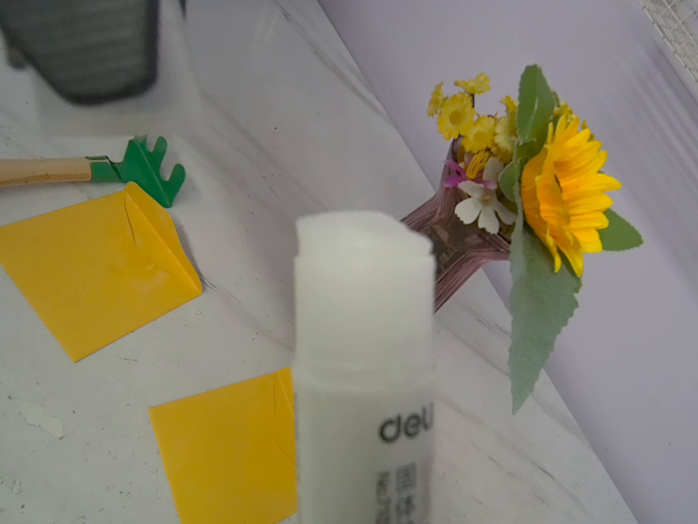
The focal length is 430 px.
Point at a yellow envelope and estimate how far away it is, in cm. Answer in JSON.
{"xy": [101, 271], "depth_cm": 34.5}
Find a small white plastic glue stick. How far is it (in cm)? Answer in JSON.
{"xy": [388, 448], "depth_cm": 6.7}
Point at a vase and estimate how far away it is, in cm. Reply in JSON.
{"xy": [466, 246], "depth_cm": 30.0}
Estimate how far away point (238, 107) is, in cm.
50.1
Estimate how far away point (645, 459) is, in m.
0.580
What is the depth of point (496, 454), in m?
0.500
